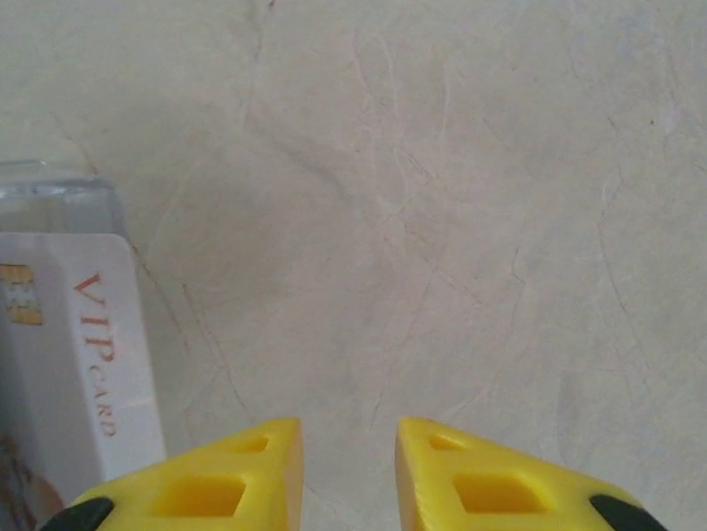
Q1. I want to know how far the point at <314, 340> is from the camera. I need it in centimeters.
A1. 16.5

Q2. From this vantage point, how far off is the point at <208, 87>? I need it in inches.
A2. 5.4

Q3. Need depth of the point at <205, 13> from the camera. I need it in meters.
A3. 0.132

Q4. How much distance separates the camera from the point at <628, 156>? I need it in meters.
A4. 0.190

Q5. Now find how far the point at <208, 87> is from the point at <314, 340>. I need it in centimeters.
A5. 8.3

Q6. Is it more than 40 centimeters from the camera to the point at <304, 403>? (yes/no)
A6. No.

